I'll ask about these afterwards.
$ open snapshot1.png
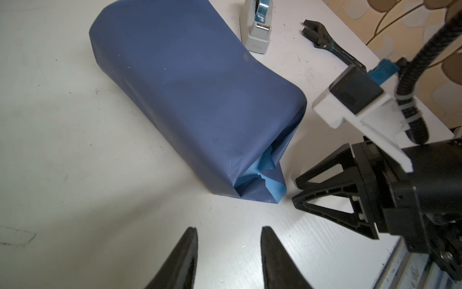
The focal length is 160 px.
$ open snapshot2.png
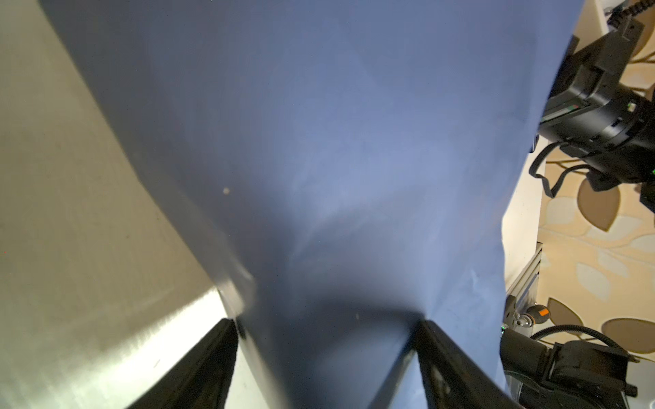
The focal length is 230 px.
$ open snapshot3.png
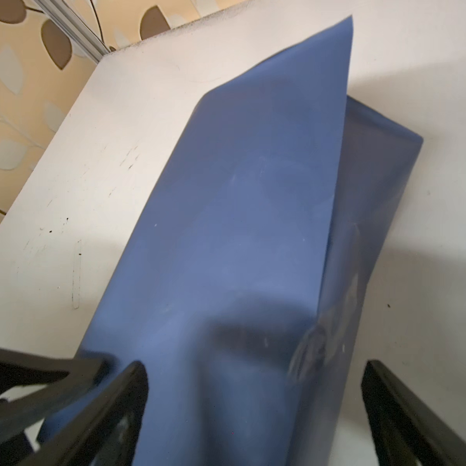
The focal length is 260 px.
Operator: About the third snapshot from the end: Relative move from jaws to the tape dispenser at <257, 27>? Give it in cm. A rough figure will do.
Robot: 6 right, then 14 up, then 30 forward
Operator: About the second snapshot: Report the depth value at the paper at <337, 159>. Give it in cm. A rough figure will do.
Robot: 5
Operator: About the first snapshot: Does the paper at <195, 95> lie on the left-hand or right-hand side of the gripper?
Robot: left
